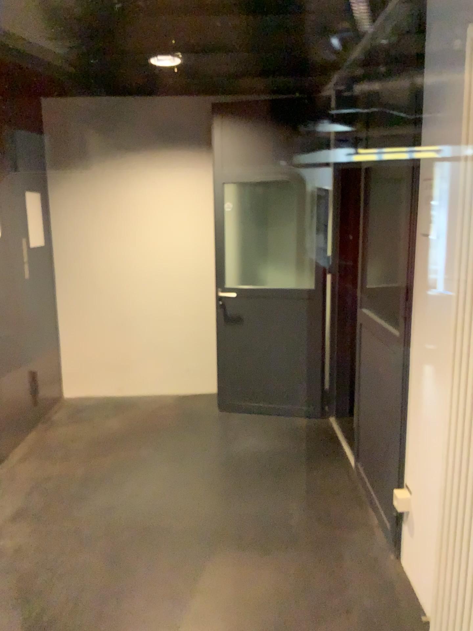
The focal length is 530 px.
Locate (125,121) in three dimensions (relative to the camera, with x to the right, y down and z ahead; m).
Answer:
(-0.92, -1.56, 4.42)

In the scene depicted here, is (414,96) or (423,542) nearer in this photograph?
(423,542)

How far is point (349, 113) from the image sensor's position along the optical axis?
10.3 feet

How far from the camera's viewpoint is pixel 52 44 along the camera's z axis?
9.80 feet

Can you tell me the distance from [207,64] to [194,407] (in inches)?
104

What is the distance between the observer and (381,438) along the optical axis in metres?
2.63

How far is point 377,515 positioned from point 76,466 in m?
1.93

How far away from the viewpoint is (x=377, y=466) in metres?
2.71

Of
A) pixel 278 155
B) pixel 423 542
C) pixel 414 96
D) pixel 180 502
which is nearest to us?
pixel 423 542

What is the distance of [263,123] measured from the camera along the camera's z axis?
4098 millimetres

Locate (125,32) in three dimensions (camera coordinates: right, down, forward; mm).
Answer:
(-592, -1489, 2857)

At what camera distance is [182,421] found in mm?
4168

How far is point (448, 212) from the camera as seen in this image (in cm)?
188

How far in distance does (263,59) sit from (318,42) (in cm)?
43

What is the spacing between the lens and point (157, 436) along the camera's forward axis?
3883 millimetres

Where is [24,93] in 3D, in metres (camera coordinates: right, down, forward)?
(-1.51, -1.54, 3.79)

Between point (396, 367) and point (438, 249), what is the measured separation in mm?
650

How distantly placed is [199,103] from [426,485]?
139 inches

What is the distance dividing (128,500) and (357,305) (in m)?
1.77

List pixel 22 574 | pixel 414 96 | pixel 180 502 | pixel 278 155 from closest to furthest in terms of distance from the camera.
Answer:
pixel 414 96 < pixel 22 574 < pixel 180 502 < pixel 278 155

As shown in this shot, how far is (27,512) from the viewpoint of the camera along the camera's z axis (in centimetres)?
295

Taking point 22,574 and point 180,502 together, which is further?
point 180,502

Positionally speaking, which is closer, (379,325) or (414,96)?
(414,96)
